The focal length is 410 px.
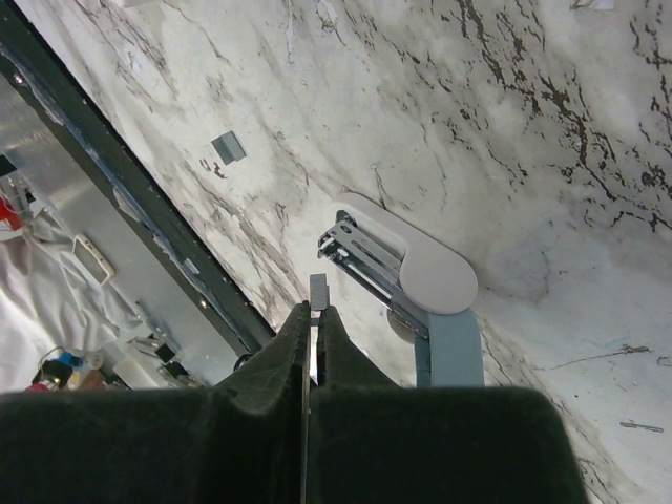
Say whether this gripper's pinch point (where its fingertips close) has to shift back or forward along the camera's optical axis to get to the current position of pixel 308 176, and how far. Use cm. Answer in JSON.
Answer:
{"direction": "forward", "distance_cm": 2.3}

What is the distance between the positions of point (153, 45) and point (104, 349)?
41.78 inches

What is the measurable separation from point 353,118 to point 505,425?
11.9 centimetres

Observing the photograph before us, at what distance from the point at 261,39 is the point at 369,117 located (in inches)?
1.87

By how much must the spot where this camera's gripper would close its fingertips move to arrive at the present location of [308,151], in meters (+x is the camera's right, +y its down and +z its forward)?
(-0.006, -0.060, 0.012)

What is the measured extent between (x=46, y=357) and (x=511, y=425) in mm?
1157

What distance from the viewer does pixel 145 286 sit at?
1.806 feet

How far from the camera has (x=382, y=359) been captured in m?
0.234

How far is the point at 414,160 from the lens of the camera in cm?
13.0

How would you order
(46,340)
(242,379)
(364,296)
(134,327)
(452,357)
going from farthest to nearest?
(134,327), (46,340), (364,296), (452,357), (242,379)

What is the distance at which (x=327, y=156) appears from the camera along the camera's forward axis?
156mm

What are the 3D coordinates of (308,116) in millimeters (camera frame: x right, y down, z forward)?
(-11, -50, 149)

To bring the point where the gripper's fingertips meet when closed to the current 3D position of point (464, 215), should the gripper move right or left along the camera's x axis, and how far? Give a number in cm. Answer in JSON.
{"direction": "right", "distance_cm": 4.6}

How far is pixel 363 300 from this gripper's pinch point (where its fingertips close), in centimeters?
6.0

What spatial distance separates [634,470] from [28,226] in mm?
1189

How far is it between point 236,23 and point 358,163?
0.212ft

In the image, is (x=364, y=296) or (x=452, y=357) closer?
(x=452, y=357)

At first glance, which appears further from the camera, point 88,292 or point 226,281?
point 88,292

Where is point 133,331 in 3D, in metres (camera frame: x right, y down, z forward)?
(-0.543, 0.202, 1.082)

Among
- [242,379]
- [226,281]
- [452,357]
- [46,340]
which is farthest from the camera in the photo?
[46,340]

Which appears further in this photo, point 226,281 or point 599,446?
point 226,281

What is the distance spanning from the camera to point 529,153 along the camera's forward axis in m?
0.104

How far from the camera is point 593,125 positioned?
0.298 ft

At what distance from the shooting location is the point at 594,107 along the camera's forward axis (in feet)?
0.290

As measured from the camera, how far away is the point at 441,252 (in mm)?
143

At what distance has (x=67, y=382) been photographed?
97.4 centimetres

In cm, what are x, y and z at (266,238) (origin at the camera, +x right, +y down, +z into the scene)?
(-4.1, -0.9, 23.4)
